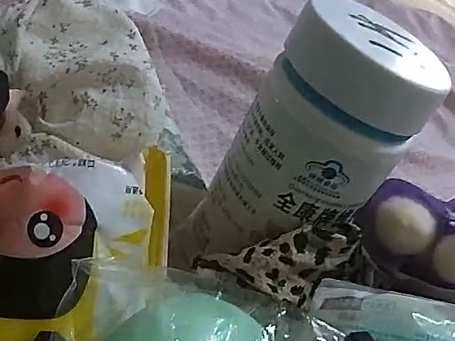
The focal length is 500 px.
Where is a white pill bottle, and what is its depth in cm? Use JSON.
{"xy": [353, 86], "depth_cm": 10.7}
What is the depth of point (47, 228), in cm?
10.8
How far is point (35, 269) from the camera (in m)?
0.105
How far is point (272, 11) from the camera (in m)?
0.400
